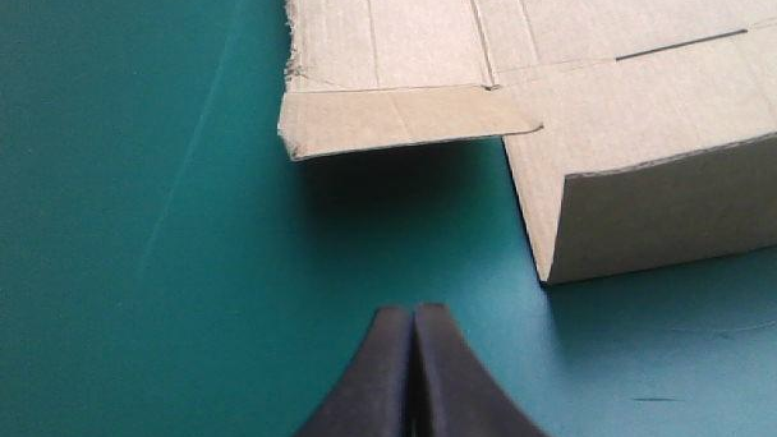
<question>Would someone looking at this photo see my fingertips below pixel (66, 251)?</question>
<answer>yes</answer>
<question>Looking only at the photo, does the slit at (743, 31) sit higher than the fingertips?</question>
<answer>yes</answer>
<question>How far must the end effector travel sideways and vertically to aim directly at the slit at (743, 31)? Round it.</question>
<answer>right by 6 in; up by 1 in</answer>
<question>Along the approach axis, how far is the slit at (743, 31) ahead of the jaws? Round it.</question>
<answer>8 in</answer>
